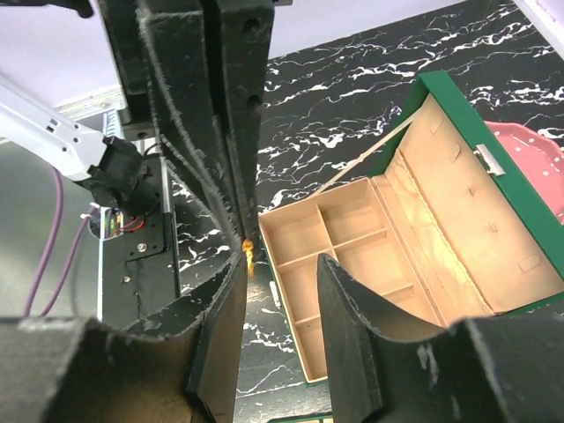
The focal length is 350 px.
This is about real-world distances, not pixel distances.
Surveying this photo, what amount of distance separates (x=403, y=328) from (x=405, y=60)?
26.67 inches

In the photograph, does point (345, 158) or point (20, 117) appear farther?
point (345, 158)

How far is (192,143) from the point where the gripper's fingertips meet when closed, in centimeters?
6.5

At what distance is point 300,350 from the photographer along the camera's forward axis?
0.412 m

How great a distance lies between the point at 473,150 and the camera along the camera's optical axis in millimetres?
292

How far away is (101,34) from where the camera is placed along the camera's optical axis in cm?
63.3

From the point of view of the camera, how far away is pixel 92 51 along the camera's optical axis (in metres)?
0.659

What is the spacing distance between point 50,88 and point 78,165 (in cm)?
40.6

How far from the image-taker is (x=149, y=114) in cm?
19.1

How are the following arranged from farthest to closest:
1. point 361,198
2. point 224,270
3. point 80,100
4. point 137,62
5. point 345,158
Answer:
point 80,100, point 345,158, point 361,198, point 137,62, point 224,270

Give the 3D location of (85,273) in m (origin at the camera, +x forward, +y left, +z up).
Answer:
(0.562, 0.329, -0.096)

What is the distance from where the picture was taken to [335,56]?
671mm

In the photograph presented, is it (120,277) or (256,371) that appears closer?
(256,371)

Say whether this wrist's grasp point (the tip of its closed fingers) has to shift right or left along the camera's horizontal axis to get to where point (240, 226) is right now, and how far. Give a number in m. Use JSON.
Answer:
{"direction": "left", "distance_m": 0.021}

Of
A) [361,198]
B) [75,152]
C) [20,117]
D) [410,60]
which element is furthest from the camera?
[410,60]

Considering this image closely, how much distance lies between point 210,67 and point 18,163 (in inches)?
29.52

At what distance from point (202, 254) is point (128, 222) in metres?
0.148

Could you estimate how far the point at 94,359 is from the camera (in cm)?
3.6

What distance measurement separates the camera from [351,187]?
487mm

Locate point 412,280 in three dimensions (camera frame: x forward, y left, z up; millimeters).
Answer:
(437, -162, -83)

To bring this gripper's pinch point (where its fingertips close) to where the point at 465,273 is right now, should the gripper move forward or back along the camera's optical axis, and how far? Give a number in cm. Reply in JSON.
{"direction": "forward", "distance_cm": 20.9}

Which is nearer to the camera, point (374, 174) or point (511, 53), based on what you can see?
point (374, 174)

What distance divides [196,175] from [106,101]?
67.3 centimetres

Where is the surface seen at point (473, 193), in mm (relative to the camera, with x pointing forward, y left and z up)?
(330, -181, 21)

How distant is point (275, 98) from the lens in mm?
652

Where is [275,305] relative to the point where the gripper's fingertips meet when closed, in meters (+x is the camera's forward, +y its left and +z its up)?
(0.340, 0.013, -0.108)

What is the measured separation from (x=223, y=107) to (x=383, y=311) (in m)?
0.113
